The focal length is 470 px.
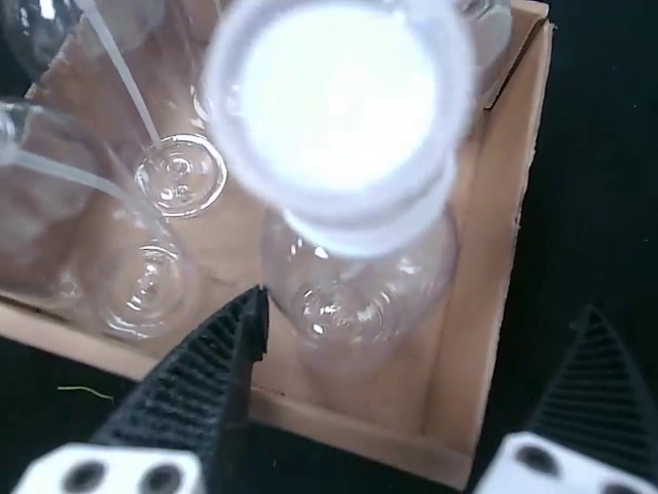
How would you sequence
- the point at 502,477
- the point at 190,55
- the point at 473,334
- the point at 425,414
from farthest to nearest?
1. the point at 190,55
2. the point at 425,414
3. the point at 473,334
4. the point at 502,477

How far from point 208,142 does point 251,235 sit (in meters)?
0.048

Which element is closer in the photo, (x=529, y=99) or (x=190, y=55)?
(x=529, y=99)

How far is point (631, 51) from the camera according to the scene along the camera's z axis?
21.4 centimetres

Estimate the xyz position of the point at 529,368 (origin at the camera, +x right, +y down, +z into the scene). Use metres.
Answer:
(0.074, 0.045, 0.168)

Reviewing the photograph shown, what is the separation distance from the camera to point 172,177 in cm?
19.4

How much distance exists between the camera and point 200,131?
0.203 m

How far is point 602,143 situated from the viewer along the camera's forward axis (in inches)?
7.82

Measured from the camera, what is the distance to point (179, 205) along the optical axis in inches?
7.46

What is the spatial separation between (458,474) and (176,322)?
0.110 metres

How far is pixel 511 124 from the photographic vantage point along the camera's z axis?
17.0cm

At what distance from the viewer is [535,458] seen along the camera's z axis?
0.248ft

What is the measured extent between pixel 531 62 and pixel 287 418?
0.147 meters

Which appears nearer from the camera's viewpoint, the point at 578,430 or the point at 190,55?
the point at 578,430

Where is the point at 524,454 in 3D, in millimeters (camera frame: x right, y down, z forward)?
(33, 34, 76)

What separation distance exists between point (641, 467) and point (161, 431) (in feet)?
0.254

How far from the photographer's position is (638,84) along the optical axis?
20.8 cm

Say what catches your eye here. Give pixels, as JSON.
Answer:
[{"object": "capped bottle", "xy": [344, 103]}]
